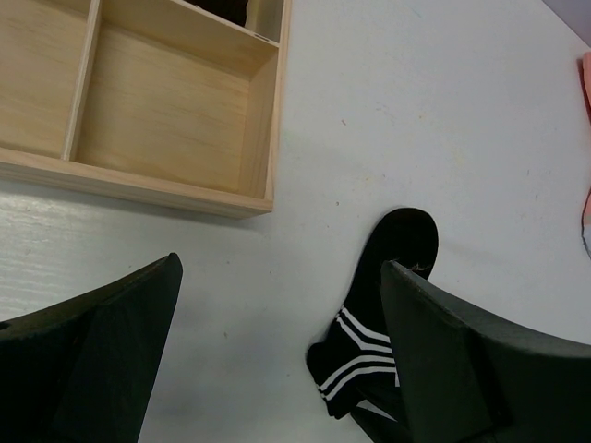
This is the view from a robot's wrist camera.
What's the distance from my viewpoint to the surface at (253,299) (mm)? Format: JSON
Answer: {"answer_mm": 268}
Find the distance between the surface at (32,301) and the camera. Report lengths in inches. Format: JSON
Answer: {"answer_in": 7.9}
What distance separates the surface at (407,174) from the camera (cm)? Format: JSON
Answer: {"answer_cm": 36.5}
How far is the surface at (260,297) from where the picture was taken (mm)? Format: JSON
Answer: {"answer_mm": 271}
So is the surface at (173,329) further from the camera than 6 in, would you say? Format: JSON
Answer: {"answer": true}
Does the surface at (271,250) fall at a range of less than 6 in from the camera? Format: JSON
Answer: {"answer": false}
